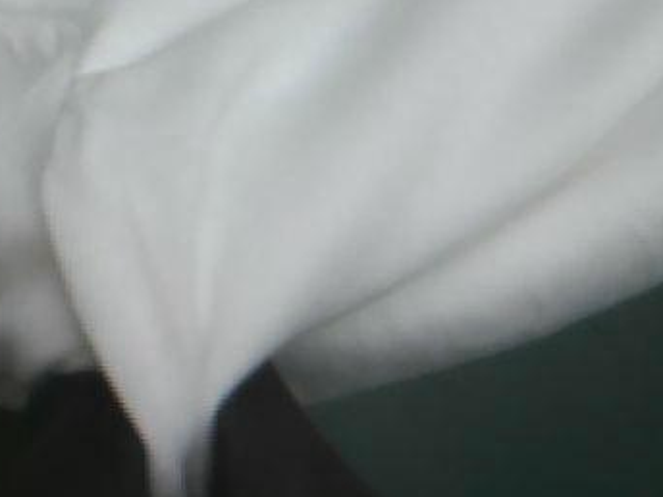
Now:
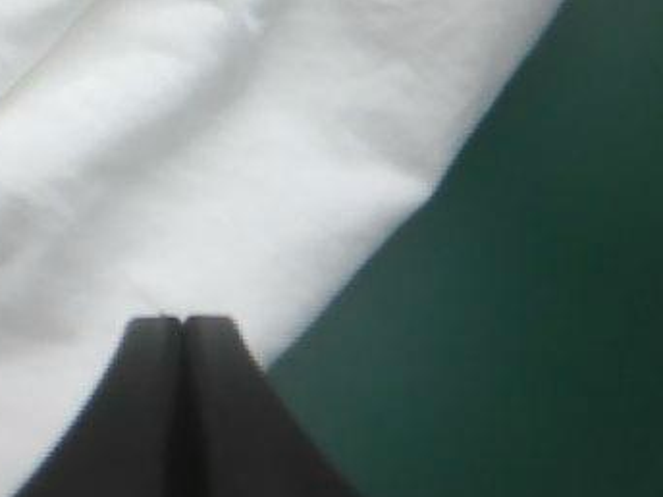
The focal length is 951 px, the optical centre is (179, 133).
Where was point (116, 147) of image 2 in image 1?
out of view
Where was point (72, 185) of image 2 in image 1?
out of view
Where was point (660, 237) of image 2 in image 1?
out of view
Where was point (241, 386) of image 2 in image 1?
on the gripper
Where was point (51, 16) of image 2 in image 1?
out of view
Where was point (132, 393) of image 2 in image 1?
on the gripper
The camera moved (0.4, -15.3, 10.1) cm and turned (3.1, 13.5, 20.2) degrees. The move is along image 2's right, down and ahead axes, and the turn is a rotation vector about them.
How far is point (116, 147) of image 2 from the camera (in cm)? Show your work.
Match in image 1: out of view, so can't triangulate
Estimated depth ≈ 21.5 cm
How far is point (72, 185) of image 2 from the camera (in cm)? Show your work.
Match in image 1: out of view, so can't triangulate
Estimated depth ≈ 21.1 cm
